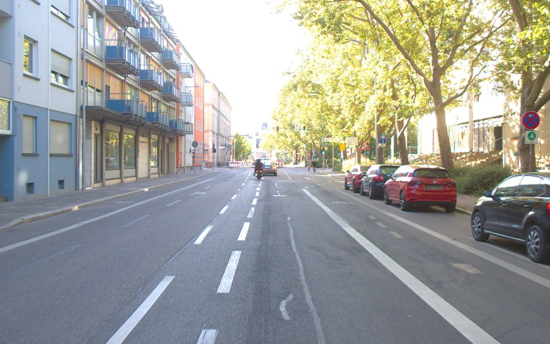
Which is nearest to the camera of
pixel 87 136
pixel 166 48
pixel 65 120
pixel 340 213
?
pixel 340 213

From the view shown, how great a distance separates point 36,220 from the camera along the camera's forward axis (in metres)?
15.9

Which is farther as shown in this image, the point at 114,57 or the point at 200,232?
the point at 114,57

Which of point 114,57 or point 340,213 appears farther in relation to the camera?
point 114,57

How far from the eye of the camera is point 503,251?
10.2 m

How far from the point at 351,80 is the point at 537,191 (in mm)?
41753

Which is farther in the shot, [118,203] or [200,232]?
[118,203]

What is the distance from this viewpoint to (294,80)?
6186 centimetres

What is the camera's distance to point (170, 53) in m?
46.6

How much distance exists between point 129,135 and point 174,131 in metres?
8.49

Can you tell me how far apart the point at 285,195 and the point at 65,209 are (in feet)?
33.5

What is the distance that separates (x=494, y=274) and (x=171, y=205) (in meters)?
13.6

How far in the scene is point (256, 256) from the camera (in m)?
9.10

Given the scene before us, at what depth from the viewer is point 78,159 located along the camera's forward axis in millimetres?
25698

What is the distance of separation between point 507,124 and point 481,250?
10288mm

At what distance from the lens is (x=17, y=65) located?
64.7 feet

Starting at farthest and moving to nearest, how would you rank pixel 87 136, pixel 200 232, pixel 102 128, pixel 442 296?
pixel 102 128
pixel 87 136
pixel 200 232
pixel 442 296

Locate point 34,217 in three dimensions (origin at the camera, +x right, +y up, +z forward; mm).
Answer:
(-6722, -1196, 15771)

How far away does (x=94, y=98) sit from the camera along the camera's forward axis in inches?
1139

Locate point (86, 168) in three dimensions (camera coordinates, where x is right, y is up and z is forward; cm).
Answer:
(-881, 16, 2623)

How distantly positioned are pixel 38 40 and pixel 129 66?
10330 millimetres

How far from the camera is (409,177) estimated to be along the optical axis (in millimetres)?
18619

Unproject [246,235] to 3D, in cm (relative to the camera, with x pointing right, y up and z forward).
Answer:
(-60, -125, 1165)
